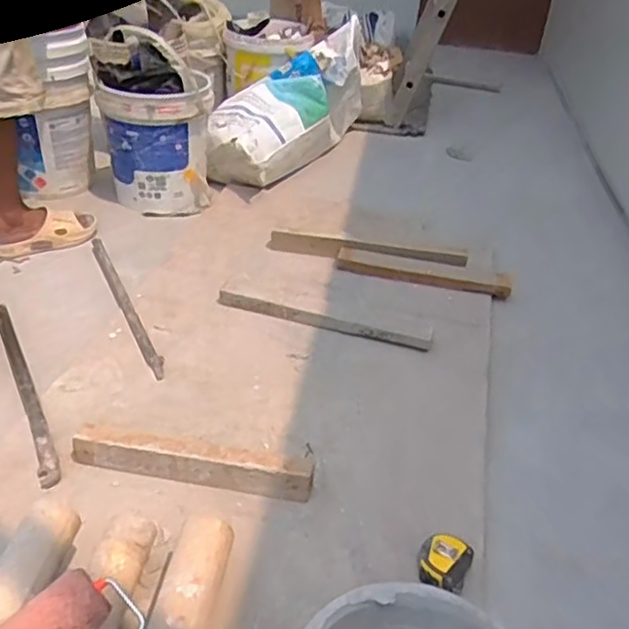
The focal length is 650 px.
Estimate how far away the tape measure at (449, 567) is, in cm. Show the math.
Edges: (451, 534), (435, 586)
Physical span ≈ 7.8 cm
Apparent span = √((451 − 435)² + (586 − 534)²) = 54 px
Distance = focal length × physical span / apparent span = 650 × 7.8 / 54 = 93.9 cm
